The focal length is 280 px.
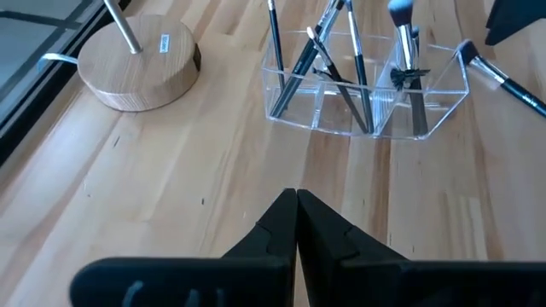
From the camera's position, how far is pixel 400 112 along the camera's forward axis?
1.058ft

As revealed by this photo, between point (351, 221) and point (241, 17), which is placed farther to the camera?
point (241, 17)

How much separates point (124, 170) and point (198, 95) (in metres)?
0.121

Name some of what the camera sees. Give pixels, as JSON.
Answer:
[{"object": "cup", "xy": [366, 94]}]

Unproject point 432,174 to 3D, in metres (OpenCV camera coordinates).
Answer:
(0.163, 0.018, 0.284)

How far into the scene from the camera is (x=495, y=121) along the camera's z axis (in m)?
0.315

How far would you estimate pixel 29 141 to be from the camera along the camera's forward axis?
0.311 metres

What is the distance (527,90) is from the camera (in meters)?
0.325

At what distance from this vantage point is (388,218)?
263 millimetres

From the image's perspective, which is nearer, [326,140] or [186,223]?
[186,223]

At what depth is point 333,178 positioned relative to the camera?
0.284m

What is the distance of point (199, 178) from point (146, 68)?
0.147 metres

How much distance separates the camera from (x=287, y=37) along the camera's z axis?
389 millimetres

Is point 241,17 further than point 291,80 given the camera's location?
Yes

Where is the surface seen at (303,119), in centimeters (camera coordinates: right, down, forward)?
(3.3, -4.3, 32.0)

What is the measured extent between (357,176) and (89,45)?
0.357 metres

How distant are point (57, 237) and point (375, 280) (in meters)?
0.313

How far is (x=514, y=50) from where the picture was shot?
36.8cm
